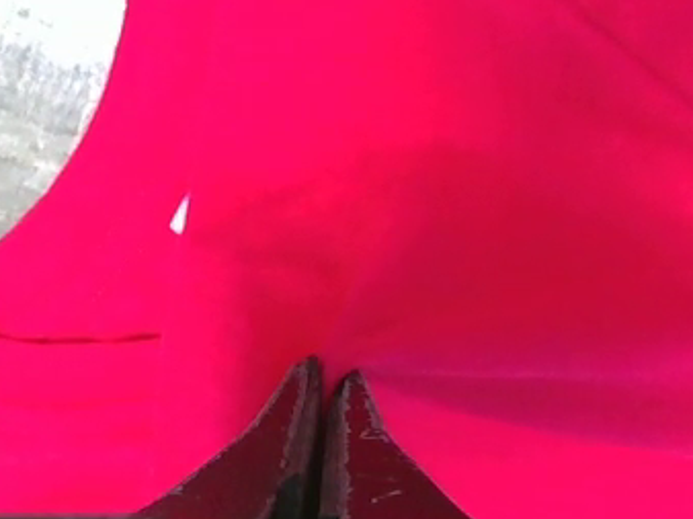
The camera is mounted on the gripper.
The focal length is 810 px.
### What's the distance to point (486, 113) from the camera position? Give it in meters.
roughly 0.193 m

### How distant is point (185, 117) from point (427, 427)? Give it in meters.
roughly 0.106 m

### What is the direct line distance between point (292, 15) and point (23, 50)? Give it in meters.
roughly 0.064 m

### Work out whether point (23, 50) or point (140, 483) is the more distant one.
point (140, 483)

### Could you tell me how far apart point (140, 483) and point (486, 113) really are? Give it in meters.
roughly 0.153 m

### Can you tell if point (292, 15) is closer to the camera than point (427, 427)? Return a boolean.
true

